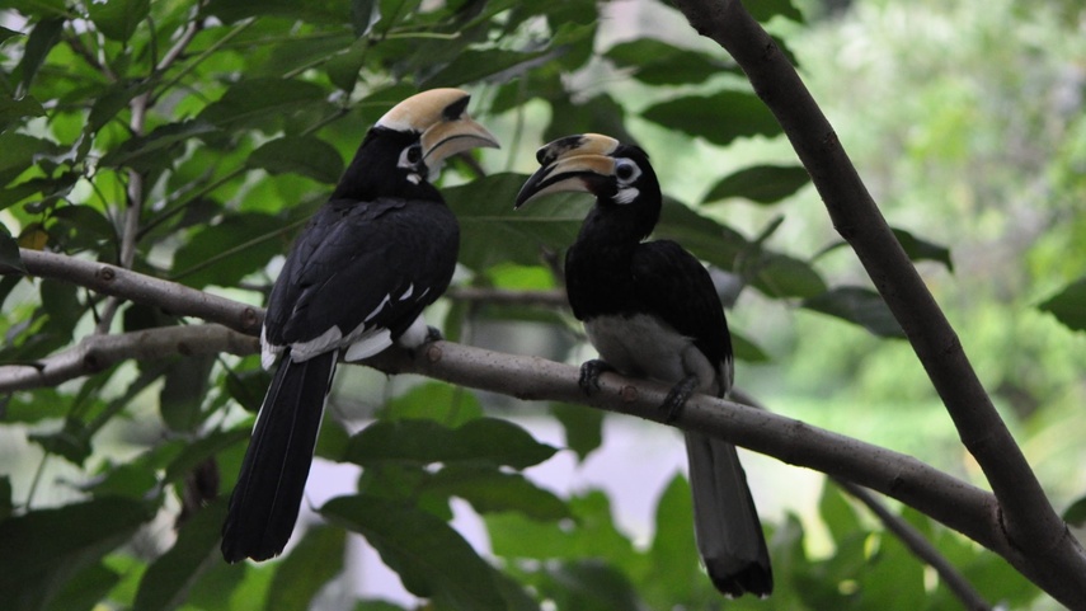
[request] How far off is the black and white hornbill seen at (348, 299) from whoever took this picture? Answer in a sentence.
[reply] By my estimate, the black and white hornbill seen at (348, 299) is 1.92 m from the camera.
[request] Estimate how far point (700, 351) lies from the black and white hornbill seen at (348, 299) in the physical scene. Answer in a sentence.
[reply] The direct distance between the black and white hornbill seen at (348, 299) and point (700, 351) works out to 0.41 m.
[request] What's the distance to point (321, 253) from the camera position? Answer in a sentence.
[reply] In this image, the depth of point (321, 253) is roughly 1.98 m.
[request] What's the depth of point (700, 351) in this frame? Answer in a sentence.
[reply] Relative to the camera, point (700, 351) sits at a depth of 2.05 m.
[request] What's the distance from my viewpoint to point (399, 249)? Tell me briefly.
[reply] The image puts point (399, 249) at a depth of 2.01 m.
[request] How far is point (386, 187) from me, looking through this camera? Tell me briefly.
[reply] The depth of point (386, 187) is 2.15 m.
